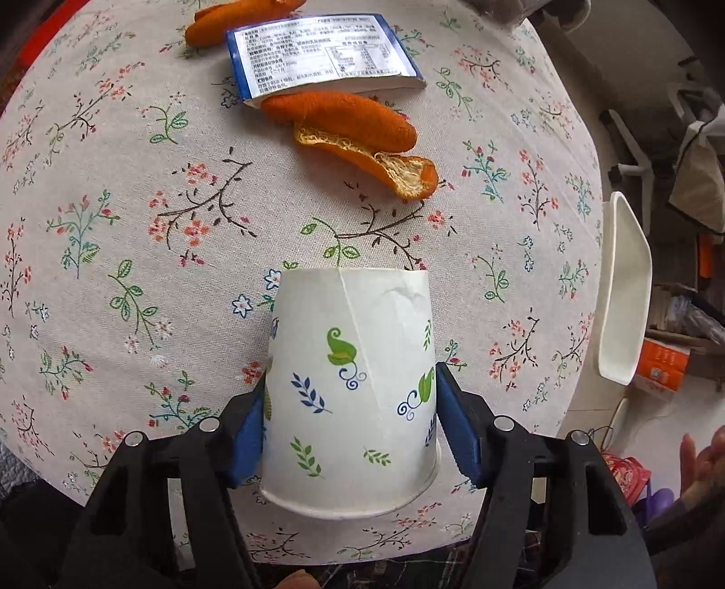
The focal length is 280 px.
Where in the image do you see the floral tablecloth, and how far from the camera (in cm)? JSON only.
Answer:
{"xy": [135, 226], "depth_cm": 9.6}

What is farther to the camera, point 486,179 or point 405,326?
point 486,179

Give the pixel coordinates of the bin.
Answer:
(625, 290)

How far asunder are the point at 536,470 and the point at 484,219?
0.132 meters

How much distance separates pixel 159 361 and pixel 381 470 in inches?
4.22

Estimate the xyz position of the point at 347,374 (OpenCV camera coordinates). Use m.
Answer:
(-0.003, 0.022, 0.080)

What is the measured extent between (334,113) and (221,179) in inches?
2.27

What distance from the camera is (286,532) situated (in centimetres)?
12.8

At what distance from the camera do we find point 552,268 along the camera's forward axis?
16.7cm

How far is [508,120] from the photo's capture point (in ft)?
0.484

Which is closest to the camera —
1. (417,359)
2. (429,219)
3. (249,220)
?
(417,359)

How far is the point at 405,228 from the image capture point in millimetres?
132

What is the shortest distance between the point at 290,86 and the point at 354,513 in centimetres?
16.7

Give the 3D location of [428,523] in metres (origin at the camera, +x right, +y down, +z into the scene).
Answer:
(0.055, 0.171, 0.159)

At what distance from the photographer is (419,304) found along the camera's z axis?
92 mm

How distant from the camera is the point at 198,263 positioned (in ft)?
0.352

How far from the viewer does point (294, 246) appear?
0.119 meters

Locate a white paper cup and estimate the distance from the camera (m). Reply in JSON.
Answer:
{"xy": [349, 385], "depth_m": 0.080}

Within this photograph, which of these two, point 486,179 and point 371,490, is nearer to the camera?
point 371,490

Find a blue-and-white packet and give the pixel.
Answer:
[316,49]

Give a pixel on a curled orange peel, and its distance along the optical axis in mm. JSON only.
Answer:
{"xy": [344, 127], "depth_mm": 105}

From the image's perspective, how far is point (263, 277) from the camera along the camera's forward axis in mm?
116
